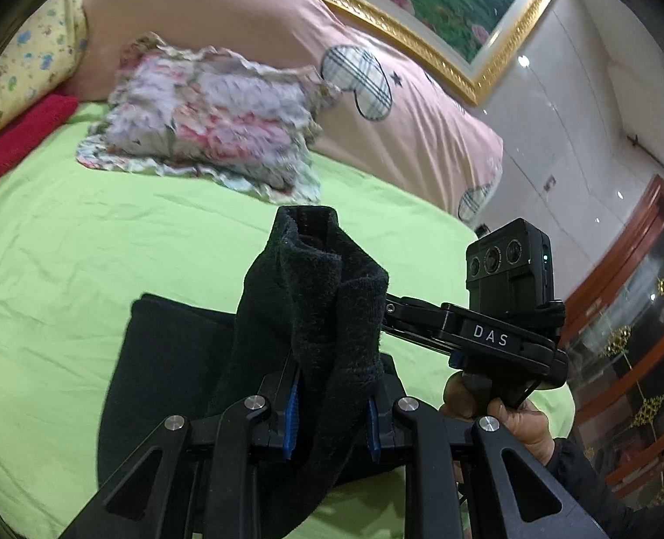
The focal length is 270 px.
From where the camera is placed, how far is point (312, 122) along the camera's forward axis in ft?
1.581

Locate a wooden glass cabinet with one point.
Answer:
(636,360)

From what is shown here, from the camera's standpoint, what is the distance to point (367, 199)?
607 millimetres

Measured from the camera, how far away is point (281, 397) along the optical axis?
78 mm

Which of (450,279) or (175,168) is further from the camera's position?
(450,279)

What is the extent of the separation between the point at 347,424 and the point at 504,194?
4.480 feet

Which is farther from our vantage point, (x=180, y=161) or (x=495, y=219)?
(x=495, y=219)

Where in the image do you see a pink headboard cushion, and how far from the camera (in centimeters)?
(404, 98), 56.8 centimeters

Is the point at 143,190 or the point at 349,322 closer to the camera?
the point at 349,322

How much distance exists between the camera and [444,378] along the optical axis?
1.088 ft

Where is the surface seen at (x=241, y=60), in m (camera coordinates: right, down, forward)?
(-0.159, -0.372, 0.352)

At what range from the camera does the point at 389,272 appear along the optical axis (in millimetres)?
462

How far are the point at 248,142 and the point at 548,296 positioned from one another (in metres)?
0.452

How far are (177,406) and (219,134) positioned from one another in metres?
0.392

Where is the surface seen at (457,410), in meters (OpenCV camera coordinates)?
(0.088, 0.098, 0.155)

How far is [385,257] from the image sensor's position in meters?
0.487

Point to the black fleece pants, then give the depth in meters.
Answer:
(172, 360), 0.186 meters

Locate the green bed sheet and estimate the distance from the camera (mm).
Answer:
(120, 234), 248 mm

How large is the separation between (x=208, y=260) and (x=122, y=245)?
11.2 centimetres

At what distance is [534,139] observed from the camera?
2.907ft

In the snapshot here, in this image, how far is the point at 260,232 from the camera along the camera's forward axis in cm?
38.7

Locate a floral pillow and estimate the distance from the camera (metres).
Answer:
(207, 120), 0.359 metres
